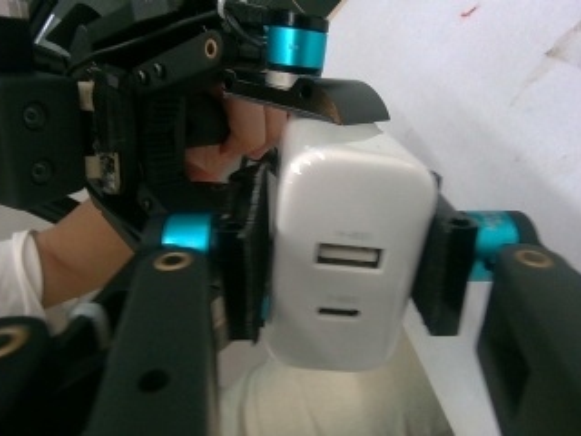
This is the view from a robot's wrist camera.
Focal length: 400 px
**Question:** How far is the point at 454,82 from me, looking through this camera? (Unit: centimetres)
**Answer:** 24.7 cm

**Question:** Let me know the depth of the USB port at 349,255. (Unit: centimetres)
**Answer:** 8.9 cm

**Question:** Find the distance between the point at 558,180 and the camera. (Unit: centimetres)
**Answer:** 16.5 cm

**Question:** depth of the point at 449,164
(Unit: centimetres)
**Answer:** 21.6 cm

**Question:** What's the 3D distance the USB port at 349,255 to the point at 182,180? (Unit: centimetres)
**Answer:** 9.8 cm

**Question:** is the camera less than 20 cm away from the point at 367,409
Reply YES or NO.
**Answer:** NO

